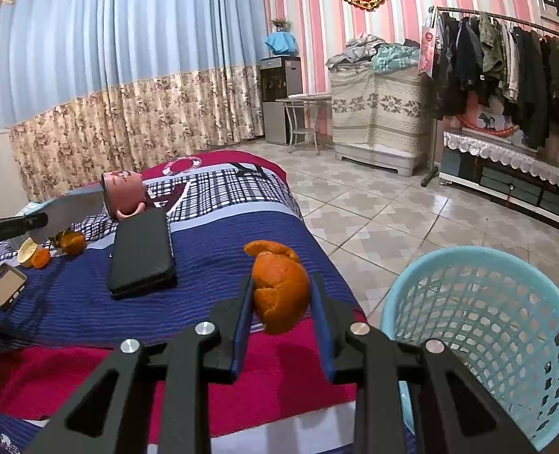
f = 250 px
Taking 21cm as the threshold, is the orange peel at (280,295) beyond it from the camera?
No
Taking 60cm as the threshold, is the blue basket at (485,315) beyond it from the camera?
No
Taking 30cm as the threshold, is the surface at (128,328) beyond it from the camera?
No
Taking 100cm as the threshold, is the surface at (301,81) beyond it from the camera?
Yes
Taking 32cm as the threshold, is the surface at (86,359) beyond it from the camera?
No
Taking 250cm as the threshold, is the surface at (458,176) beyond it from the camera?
No
